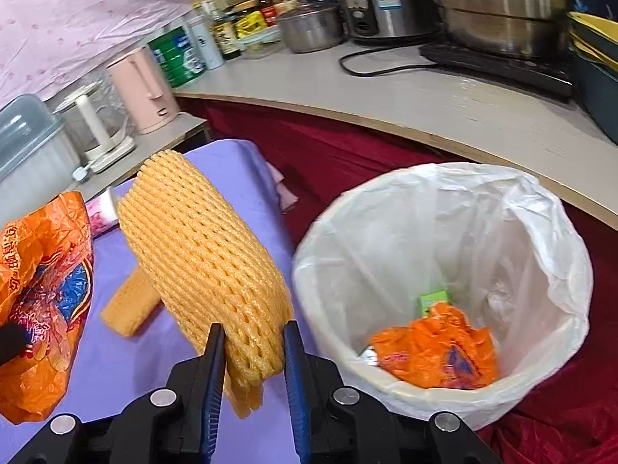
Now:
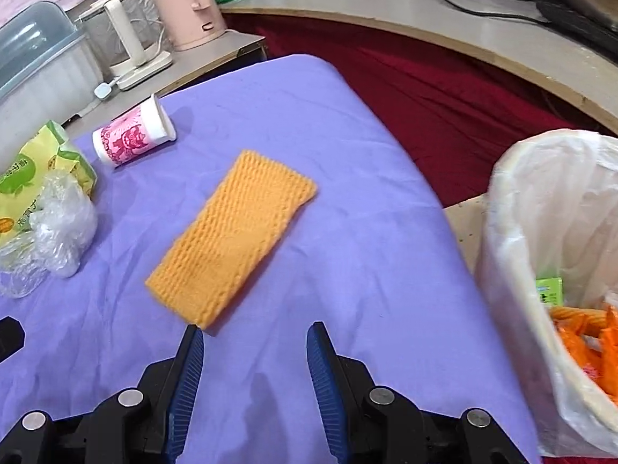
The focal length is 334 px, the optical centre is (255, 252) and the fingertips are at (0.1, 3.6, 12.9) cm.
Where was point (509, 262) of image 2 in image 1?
[299, 285]
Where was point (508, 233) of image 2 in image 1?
[298, 264]
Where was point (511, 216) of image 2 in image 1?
[307, 252]
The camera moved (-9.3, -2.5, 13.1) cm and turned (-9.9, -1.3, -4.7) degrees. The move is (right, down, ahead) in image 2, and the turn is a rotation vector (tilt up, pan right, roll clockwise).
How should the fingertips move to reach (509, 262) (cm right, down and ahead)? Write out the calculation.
In image 1: (299, 285)
Lens distortion: too large to triangulate
Depth by eye ≈ 13.8 cm
Right of the camera ≈ 13.4 cm
Down from the camera ≈ 0.5 cm
From the fingertips = (right, down, depth) − fingertips = (13.4, 0.5, 13.8) − (0.1, 3.6, 12.9) = (13.3, -3.1, 0.9) cm
Between the fingers? no
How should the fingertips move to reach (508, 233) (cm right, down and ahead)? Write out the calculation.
In image 1: (298, 264)
Lens distortion: too large to triangulate
Depth by eye ≈ 14.3 cm
Right of the camera ≈ 13.9 cm
Down from the camera ≈ -1.0 cm
From the fingertips = (right, down, depth) − fingertips = (13.9, -1.0, 14.3) − (0.1, 3.6, 12.9) = (13.8, -4.6, 1.4) cm
Between the fingers? no
